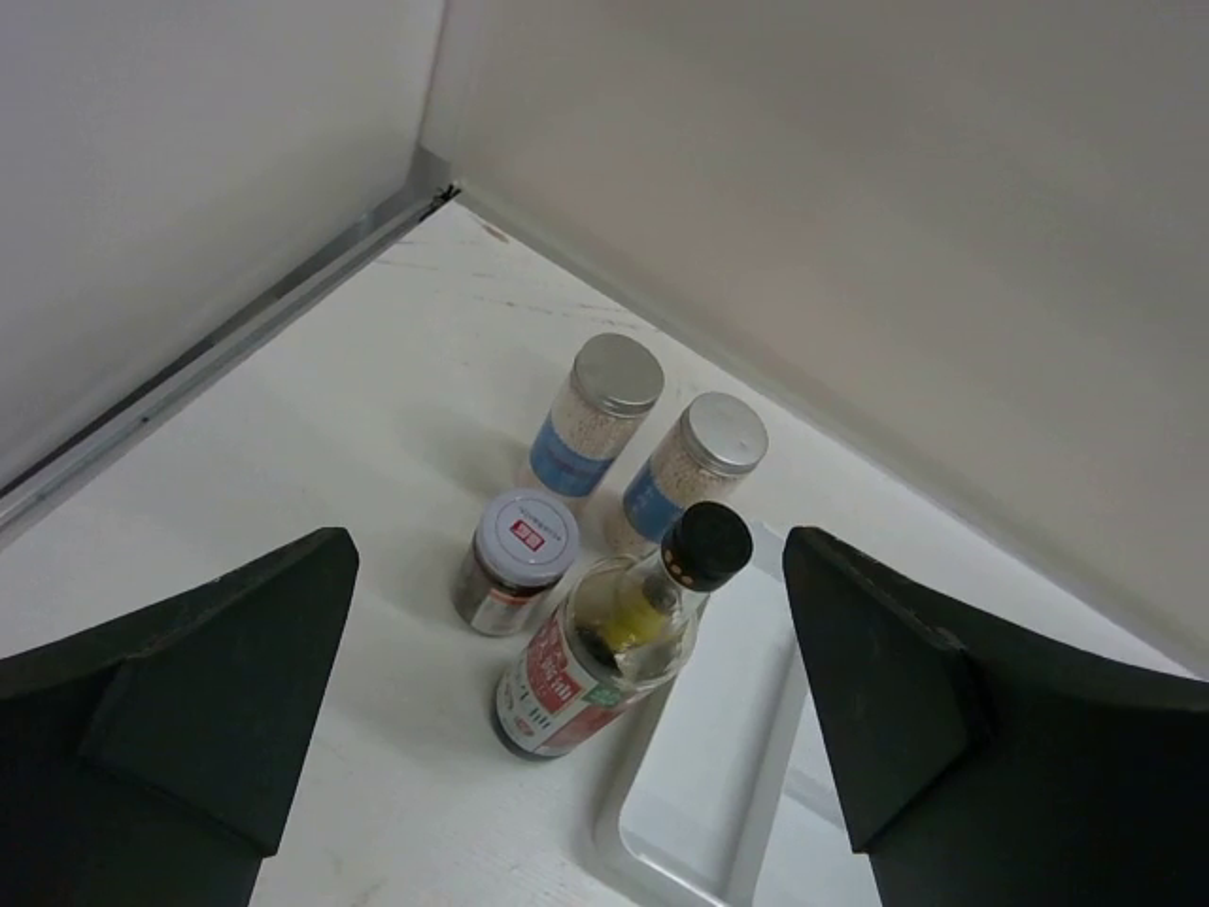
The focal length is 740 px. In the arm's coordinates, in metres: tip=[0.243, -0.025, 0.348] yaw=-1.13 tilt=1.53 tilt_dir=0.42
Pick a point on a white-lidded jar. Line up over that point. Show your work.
White-lidded jar: at (611, 392)
Spot straight below the gripper: (353, 838)
Error right in the picture ~ 0.092 m
Error up in the picture ~ 0.228 m
Picture right, in the arm's axes = (cos(yaw), sin(yaw)) = (cos(-1.13), sin(-1.13)) = (0.427, -0.904)
Picture up, in the arm's axes = (-sin(yaw), cos(yaw)) = (0.904, 0.427)
Move = error right * picture right + error up * picture up = 0.092 * (0.427, -0.904) + 0.228 * (0.904, 0.427) = (0.245, 0.014) m
Target = tip + move = (0.243, -0.025) + (0.245, 0.014) = (0.488, -0.011) m
Distance to move = sqrt(0.245**2 + 0.014**2) = 0.245 m
Lined up to begin with (within 0.02 m)? 0.245 >= 0.02, so no
